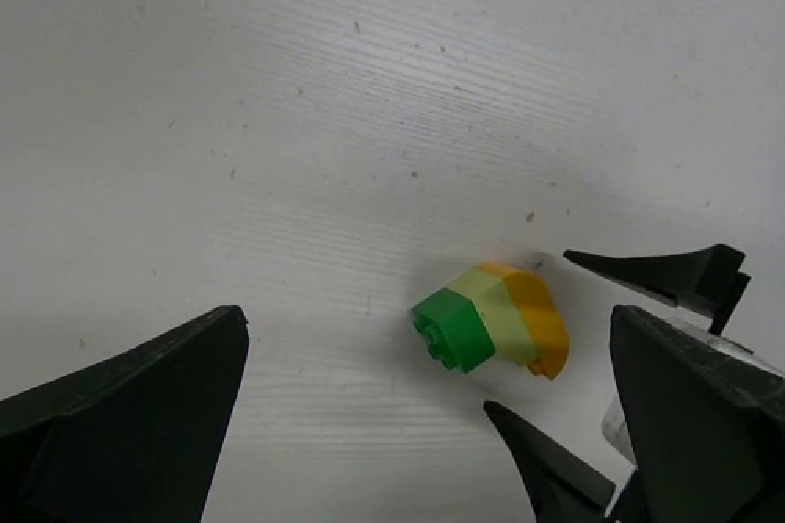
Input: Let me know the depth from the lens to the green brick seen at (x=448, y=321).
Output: Somewhere near 11.3 inches.
